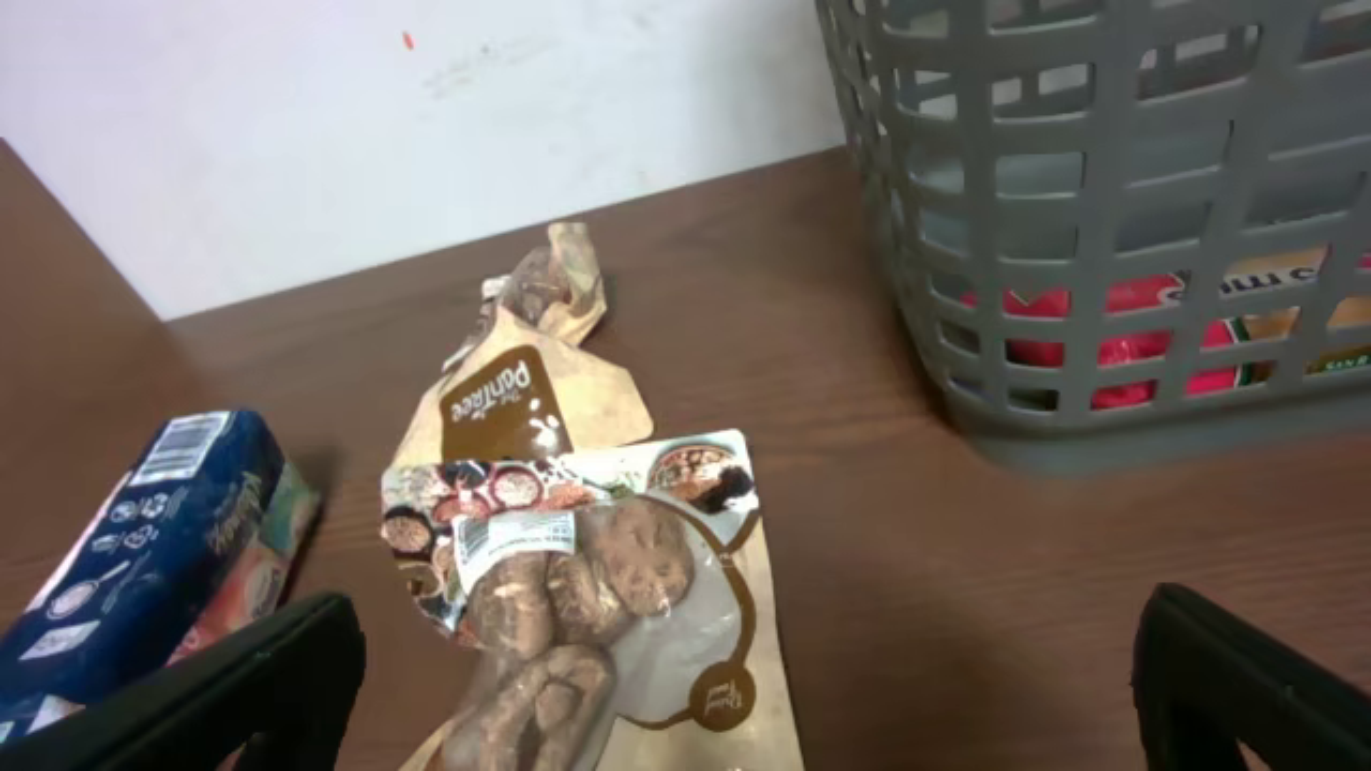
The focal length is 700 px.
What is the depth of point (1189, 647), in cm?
7.8
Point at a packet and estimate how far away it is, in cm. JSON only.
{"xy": [592, 575], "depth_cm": 25.7}
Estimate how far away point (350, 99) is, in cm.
56.6
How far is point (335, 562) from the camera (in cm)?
35.8
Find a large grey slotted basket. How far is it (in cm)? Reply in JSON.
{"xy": [1102, 142], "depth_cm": 17.3}
